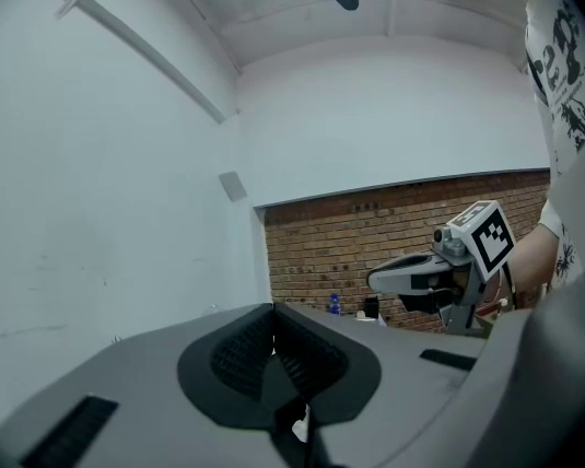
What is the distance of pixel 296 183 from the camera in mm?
1261

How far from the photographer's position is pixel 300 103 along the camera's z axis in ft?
4.191

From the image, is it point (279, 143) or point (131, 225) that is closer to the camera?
point (131, 225)

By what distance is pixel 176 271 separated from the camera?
726 millimetres

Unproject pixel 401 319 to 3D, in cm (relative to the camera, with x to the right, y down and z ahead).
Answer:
(91.9, 71.9, 119.3)

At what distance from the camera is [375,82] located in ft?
3.706

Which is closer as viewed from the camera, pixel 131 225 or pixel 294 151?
pixel 131 225

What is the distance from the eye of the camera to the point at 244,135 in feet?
4.544

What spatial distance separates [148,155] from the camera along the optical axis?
1.900 ft

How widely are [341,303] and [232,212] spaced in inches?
46.56

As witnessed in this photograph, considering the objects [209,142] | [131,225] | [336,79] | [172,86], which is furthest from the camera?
[336,79]

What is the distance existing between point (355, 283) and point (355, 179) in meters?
0.817

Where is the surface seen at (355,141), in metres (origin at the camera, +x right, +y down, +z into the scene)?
(0.517, -0.723, 1.171)

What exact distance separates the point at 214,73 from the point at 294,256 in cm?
183.9

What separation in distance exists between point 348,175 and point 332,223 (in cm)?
40.6

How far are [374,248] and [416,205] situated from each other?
508 millimetres

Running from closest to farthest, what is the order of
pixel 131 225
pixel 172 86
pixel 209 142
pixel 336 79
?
pixel 131 225 → pixel 172 86 → pixel 209 142 → pixel 336 79

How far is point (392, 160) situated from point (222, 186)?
52.79 inches

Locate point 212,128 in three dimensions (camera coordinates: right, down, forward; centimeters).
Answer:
(-63.8, -86.3, 109.7)

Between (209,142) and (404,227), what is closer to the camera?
(209,142)

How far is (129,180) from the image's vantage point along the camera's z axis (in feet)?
1.628

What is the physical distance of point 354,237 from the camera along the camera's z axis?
1321mm

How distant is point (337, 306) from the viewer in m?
1.221
